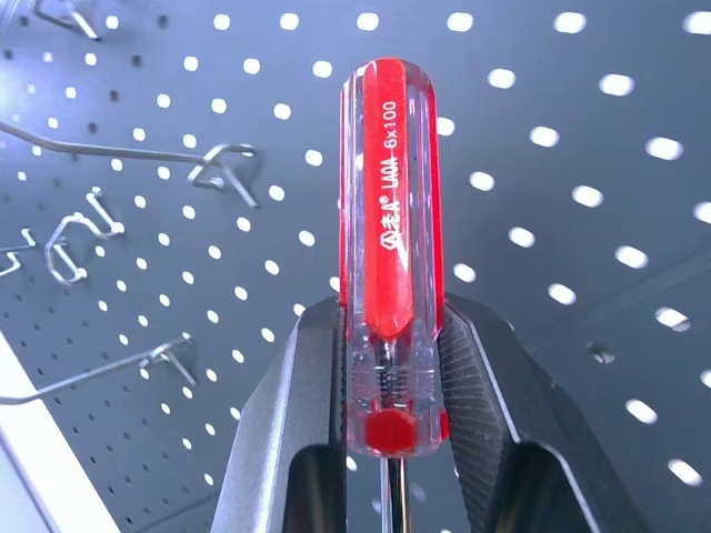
Less than 4 in from the camera: is that where the surface at (496,366) is?
yep
Less than 10 in from the camera: is that where the surface at (521,227) is?
yep
Less than 20 in from the camera: is that where the surface at (67,56) is?
yep
Less than 4 in from the camera: is that where the surface at (267,220) is?
nope
